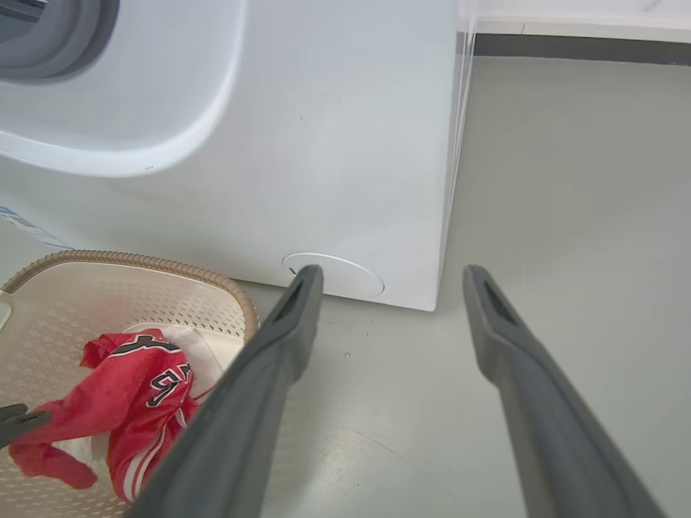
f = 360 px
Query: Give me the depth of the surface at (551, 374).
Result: 2.7in
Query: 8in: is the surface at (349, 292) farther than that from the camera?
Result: Yes
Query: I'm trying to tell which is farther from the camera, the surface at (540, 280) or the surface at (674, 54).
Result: The surface at (674, 54)
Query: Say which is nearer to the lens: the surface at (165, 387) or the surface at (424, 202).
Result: The surface at (424, 202)
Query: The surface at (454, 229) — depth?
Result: 19.9in
